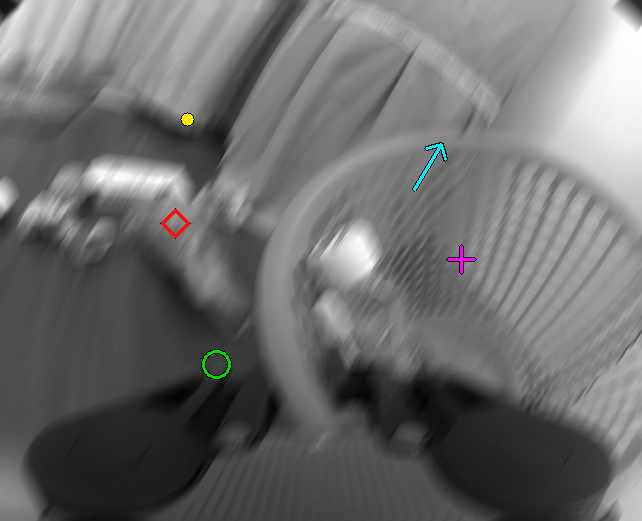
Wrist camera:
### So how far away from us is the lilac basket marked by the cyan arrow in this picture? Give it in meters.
0.174

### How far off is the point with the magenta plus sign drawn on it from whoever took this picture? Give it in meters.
0.229

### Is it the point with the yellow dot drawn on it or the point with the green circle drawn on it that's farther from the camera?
point with the yellow dot drawn on it

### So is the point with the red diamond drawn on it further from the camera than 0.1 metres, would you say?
Yep.

